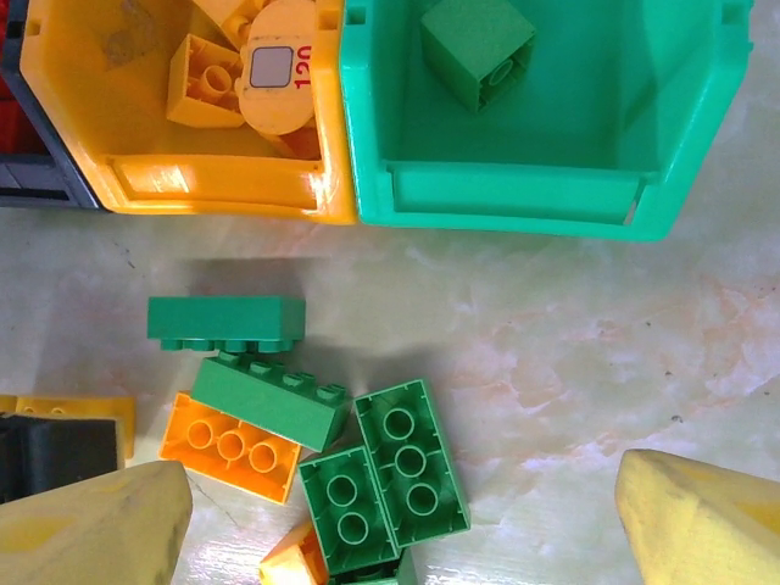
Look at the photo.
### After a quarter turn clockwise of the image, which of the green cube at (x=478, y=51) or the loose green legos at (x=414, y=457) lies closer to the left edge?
the loose green legos

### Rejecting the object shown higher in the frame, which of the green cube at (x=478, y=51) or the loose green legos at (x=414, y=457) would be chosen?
the loose green legos

